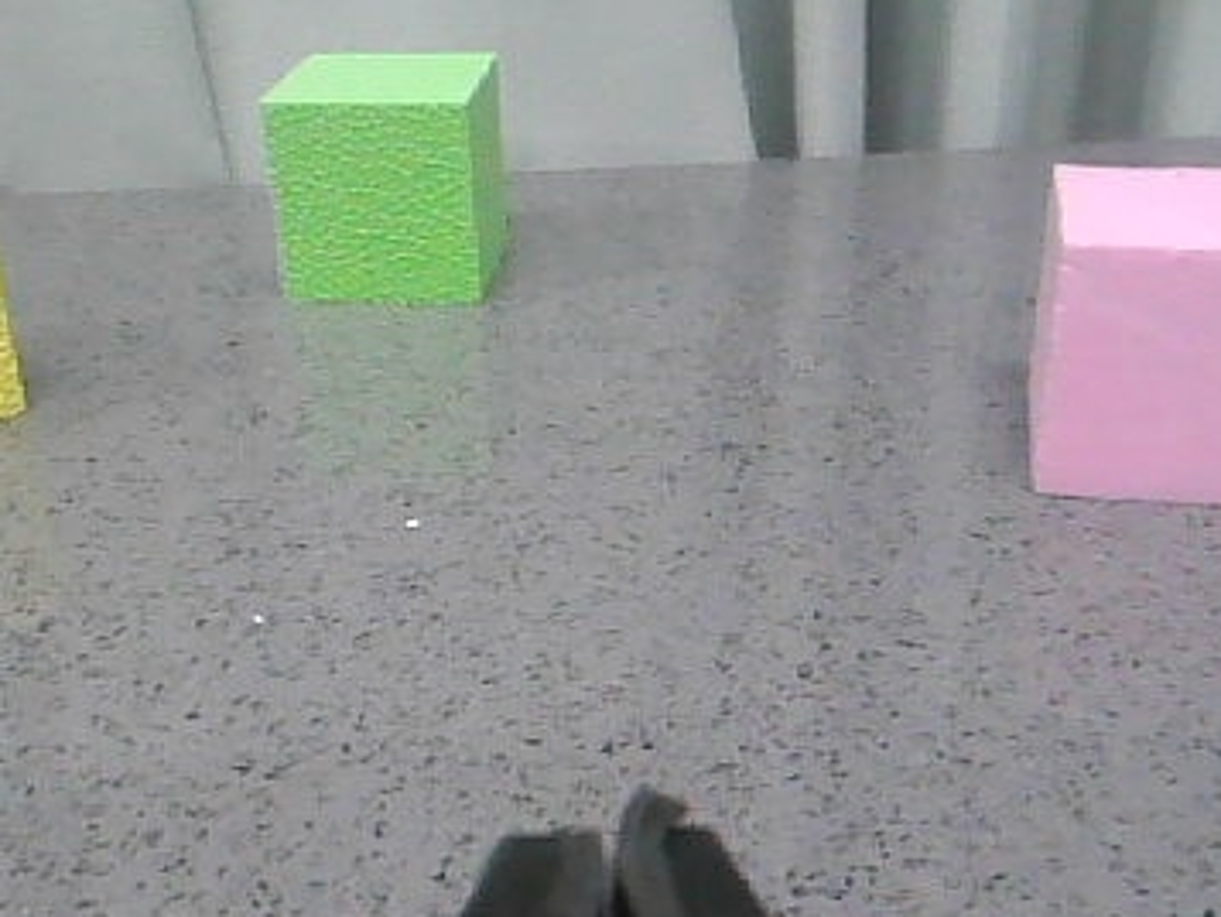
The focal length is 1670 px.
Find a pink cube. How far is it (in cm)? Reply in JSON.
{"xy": [1205, 292], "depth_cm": 35.4}
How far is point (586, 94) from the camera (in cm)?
61.7
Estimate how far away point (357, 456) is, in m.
0.412
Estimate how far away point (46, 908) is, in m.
0.267
